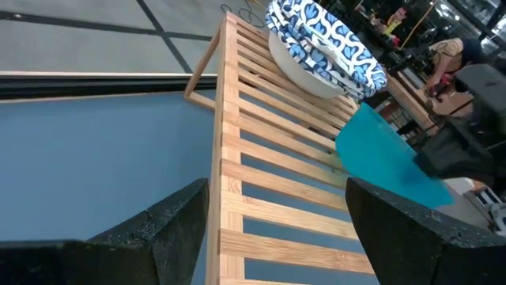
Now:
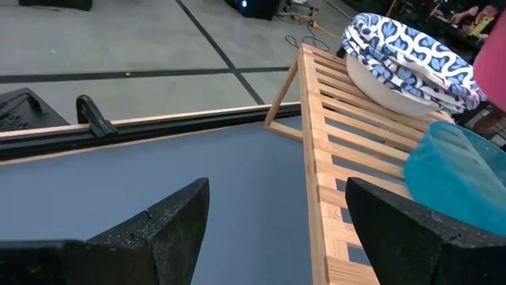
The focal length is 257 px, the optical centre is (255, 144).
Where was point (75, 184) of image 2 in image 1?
out of view
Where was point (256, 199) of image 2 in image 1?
[168, 172]
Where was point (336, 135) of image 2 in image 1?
[248, 110]
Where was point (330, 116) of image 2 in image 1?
[245, 90]
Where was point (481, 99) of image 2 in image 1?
[376, 88]
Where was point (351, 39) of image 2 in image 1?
[273, 13]
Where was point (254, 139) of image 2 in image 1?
[172, 109]
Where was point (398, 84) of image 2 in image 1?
[311, 65]
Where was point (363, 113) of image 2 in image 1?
[278, 91]
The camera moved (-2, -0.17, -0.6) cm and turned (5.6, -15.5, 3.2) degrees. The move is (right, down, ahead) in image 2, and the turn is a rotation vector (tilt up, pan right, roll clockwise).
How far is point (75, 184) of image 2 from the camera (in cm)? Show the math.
Same point in image 1: out of view, so can't triangulate
Depth ≈ 29.9 cm
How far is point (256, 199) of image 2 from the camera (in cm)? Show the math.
Same point in image 1: (168, 172)
Lens distortion: small
Without the rotation = (168, 172) rotated by (-5.6, 15.5, -3.2) degrees = (242, 199)
Parallax in x = 242 − 256 = -14 px
Pixels from centre = 242 − 255 = -13 px
Depth = (focal length × move right − pixels from centre × move ahead) / parallax = (257 × (-2) − (-13) × (-0.6)) / (-14) = (-514 − 7.8) / (-14) = -521.8 / (-14) = 37.3 cm
